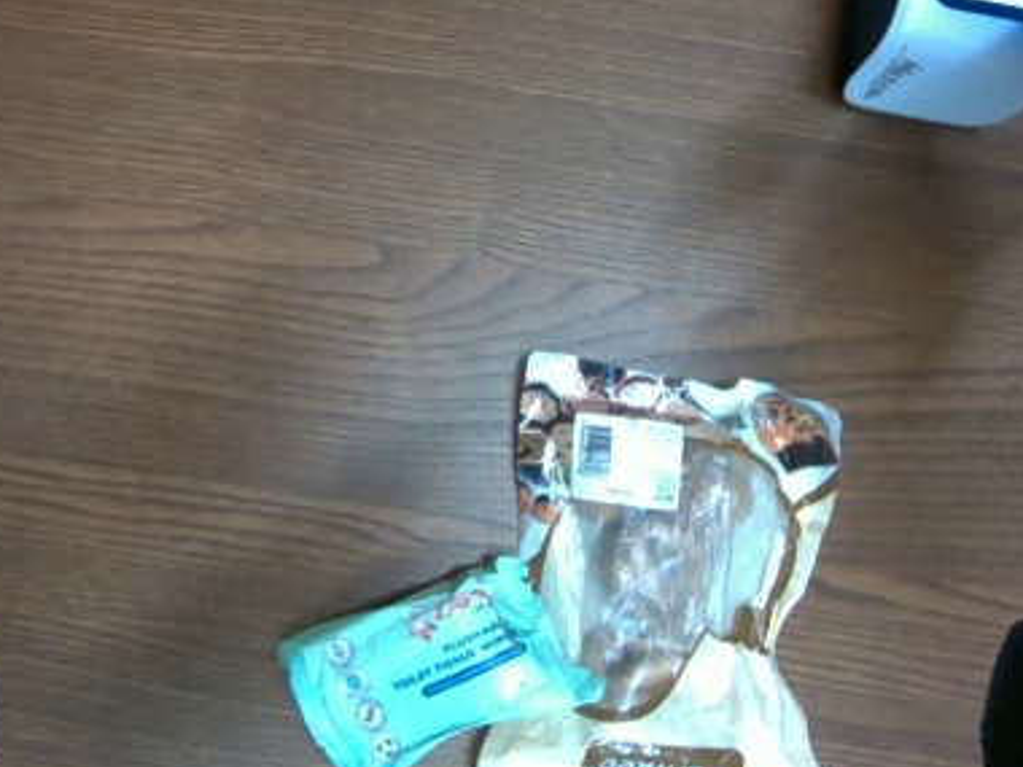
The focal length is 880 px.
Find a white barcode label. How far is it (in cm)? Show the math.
Location: (628, 469)
Edges: (576, 455), (681, 468)
Size in pixels = sqrt((681 - 576)^2 + (468 - 455)^2) = 106 px
Actual size ≈ 4.7 cm
Distance from the camera = focal length * actual size / size in pixels = 880 * 4.7 / 106 = 39.0 cm
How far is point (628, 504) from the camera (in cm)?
39.6
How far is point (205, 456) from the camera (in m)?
0.41
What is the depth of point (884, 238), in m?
0.44
